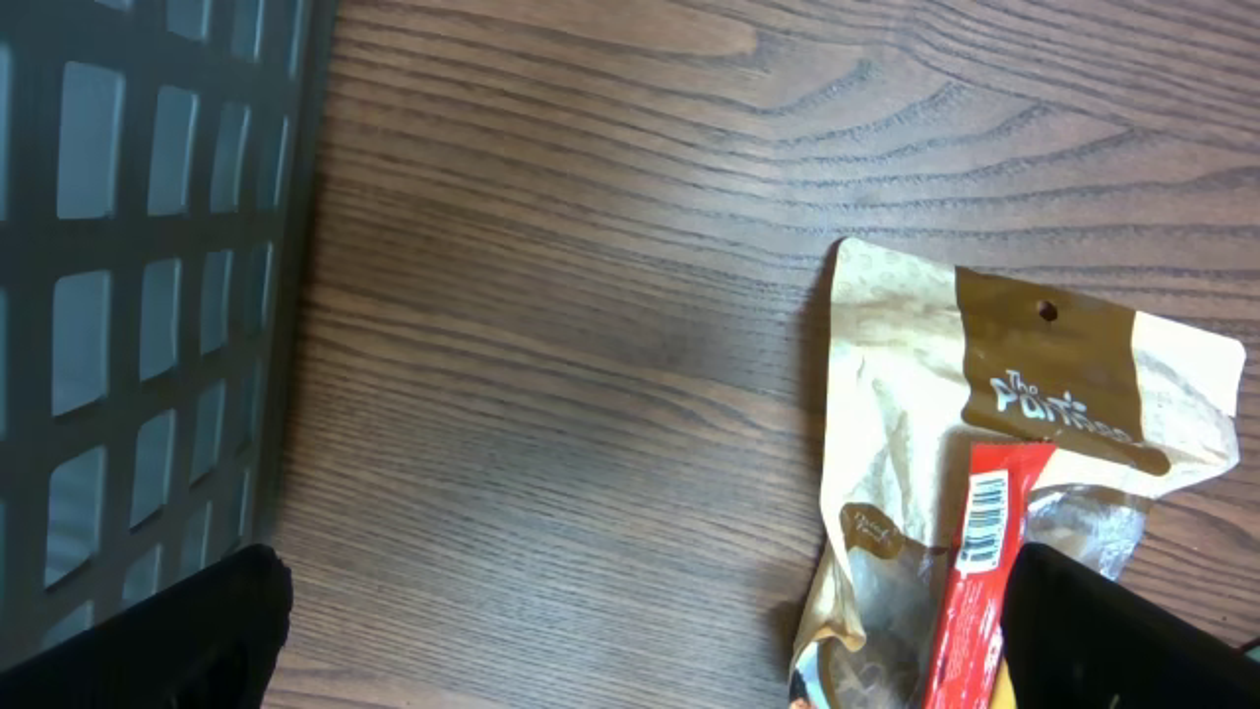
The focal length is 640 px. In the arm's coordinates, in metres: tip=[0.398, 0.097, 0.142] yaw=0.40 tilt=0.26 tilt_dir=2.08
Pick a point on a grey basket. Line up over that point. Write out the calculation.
Grey basket: pixel (160, 89)
Spot straight below the gripper: (640, 367)
Offset right in the picture ~ -0.097 m
Offset up in the picture ~ 0.079 m
Picture right, in the arm's axes = (cos(yaw), sin(yaw)) = (cos(0.40), sin(0.40)) = (0.921, 0.389)
Picture up, in the arm's axes = (-sin(yaw), cos(yaw)) = (-0.389, 0.921)
Move = offset right * picture right + offset up * picture up = -0.097 * (0.921, 0.389) + 0.079 * (-0.389, 0.921) = (-0.120, 0.035) m
Goal = tip + move = (0.398, 0.097) + (-0.120, 0.035) = (0.278, 0.132) m
Distance to move = sqrt((-0.120)**2 + 0.035**2) = 0.125 m
Lined up before moving (within 0.02 m)? 0.125 >= 0.02, so no
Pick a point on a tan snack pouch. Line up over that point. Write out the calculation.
Tan snack pouch: pixel (977, 357)
Spot straight below the gripper: (640, 367)
Offset right in the picture ~ 0.114 m
Offset up in the picture ~ 0.012 m
Picture right, in the arm's axes = (cos(yaw), sin(yaw)) = (cos(0.40), sin(0.40)) = (0.921, 0.389)
Picture up, in the arm's axes = (-sin(yaw), cos(yaw)) = (-0.389, 0.921)
Move = offset right * picture right + offset up * picture up = 0.114 * (0.921, 0.389) + 0.012 * (-0.389, 0.921) = (0.100, 0.055) m
Goal = tip + move = (0.398, 0.097) + (0.100, 0.055) = (0.498, 0.152) m
Distance to move = sqrt(0.100**2 + 0.055**2) = 0.114 m
Lined up before moving (within 0.02 m)? 0.114 >= 0.02, so no
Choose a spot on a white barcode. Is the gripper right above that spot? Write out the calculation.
White barcode: pixel (987, 495)
Spot straight below the gripper: (640, 367)
Offset right in the picture ~ 0.109 m
Offset up in the picture ~ -0.028 m
Picture right, in the arm's axes = (cos(yaw), sin(yaw)) = (cos(0.40), sin(0.40)) = (0.921, 0.389)
Picture up, in the arm's axes = (-sin(yaw), cos(yaw)) = (-0.389, 0.921)
Move = offset right * picture right + offset up * picture up = 0.109 * (0.921, 0.389) + (-0.028) * (-0.389, 0.921) = (0.111, 0.017) m
Goal = tip + move = (0.398, 0.097) + (0.111, 0.017) = (0.509, 0.114) m
Distance to move = sqrt(0.111**2 + 0.017**2) = 0.112 m
Lined up (within 0.02 m)? 0.112 >= 0.02, so no
